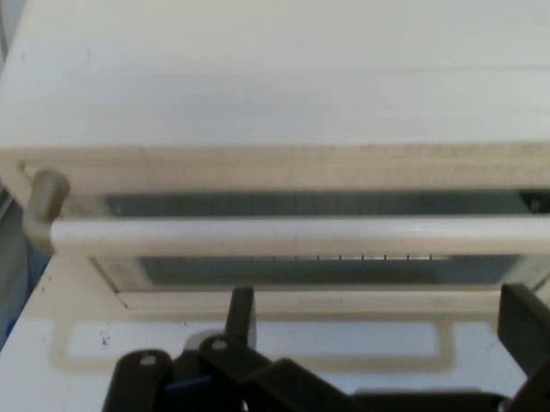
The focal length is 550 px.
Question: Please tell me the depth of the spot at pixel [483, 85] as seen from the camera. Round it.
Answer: 36 cm

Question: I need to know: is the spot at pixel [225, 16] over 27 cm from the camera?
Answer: yes

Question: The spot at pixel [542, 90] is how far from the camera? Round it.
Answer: 35 cm

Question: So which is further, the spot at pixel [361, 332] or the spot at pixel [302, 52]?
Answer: the spot at pixel [361, 332]

